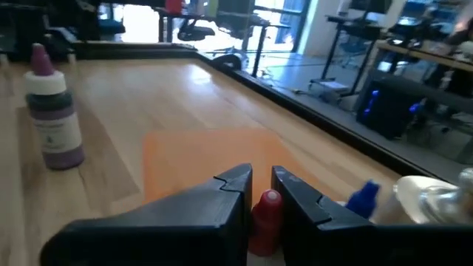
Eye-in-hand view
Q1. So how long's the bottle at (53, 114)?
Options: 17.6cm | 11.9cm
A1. 11.9cm

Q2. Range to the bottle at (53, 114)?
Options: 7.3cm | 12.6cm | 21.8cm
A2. 21.8cm

